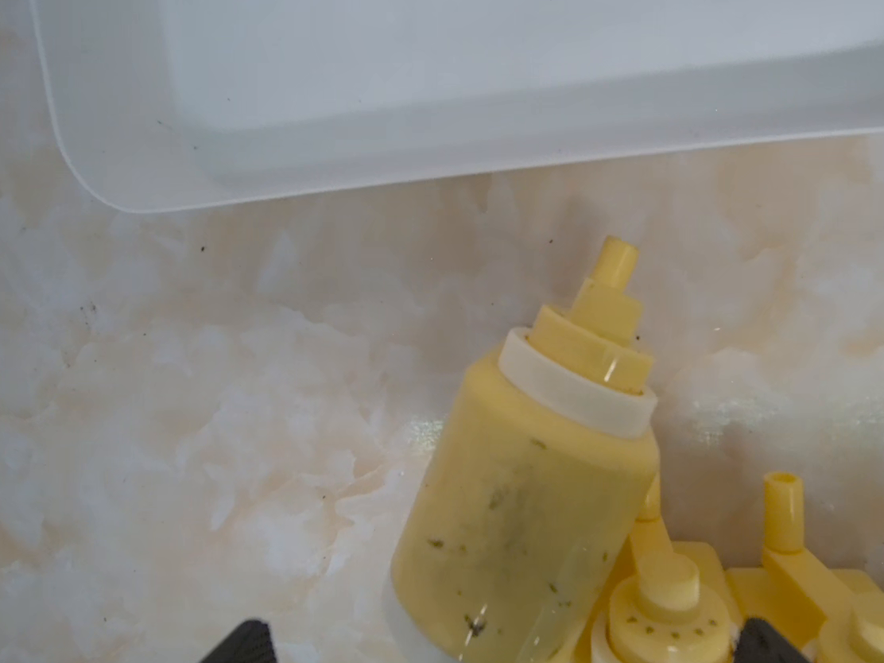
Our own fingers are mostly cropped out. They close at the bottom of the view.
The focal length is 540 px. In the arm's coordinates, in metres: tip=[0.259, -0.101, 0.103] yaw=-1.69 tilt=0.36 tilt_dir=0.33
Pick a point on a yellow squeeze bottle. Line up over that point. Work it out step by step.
Yellow squeeze bottle: pixel (518, 528)
Going straight down, the gripper lands at: (514, 623)
Error right in the image ≈ 0.001 m
Error up in the image ≈ 0.018 m
Image right, in the arm's axes = (cos(yaw), sin(yaw)) = (cos(-1.69), sin(-1.69)) = (-0.119, -0.993)
Image up, in the arm's axes = (-sin(yaw), cos(yaw)) = (0.993, -0.119)
Move = error right · image right + error up · image up = 0.001 · (-0.119, -0.993) + 0.018 · (0.993, -0.119) = (0.018, -0.003) m
Target = tip + move = (0.259, -0.101) + (0.018, -0.003) = (0.277, -0.104) m
Distance to move = √(0.018² + (-0.003)²) = 0.018 m
Lined up to begin with (within 0.02 m)? 0.018 < 0.02, so yes
